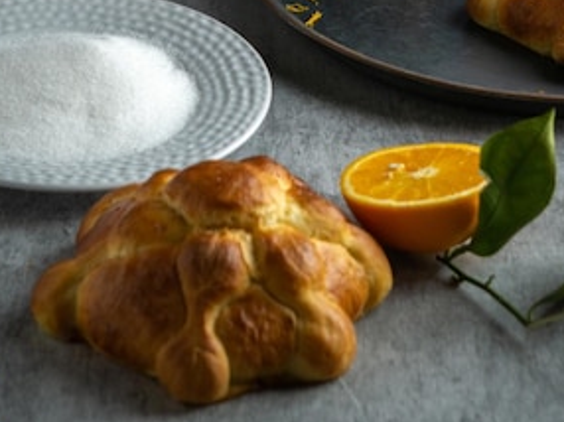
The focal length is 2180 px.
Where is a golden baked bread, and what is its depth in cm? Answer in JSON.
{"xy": [217, 279], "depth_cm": 101.4}
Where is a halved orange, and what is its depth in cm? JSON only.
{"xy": [417, 194], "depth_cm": 109.4}
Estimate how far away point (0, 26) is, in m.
1.273
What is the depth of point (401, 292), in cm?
108.4
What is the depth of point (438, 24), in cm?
128.9
